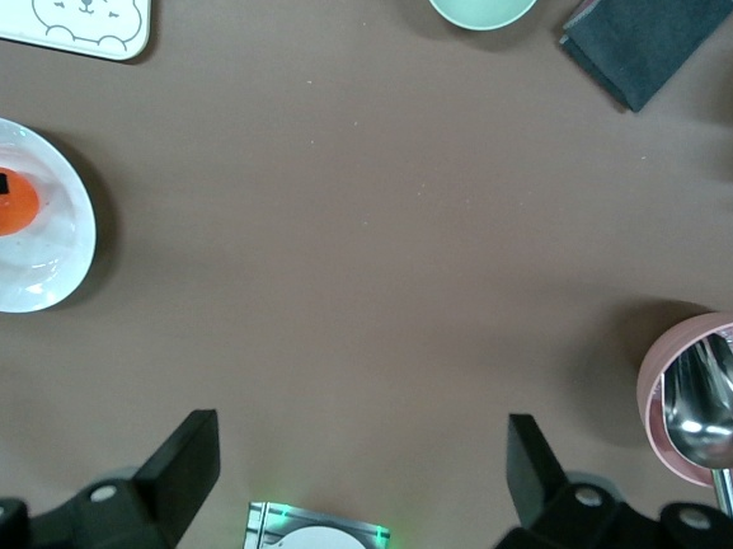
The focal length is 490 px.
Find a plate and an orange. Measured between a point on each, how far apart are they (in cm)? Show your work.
Plate: pixel (46, 276), depth ≈ 58.1 cm
Orange: pixel (13, 206), depth ≈ 52.6 cm
Difference in the image plane ≈ 7.9 cm
Depth difference = 58.1 − 52.6 = 5.5 cm
Straight-line distance = √(difference in the image plane² + depth difference²) = √(7.9² + 5.5²) = 9.6 cm
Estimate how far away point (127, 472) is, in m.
0.665
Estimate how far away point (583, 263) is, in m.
0.568
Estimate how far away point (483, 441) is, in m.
0.633
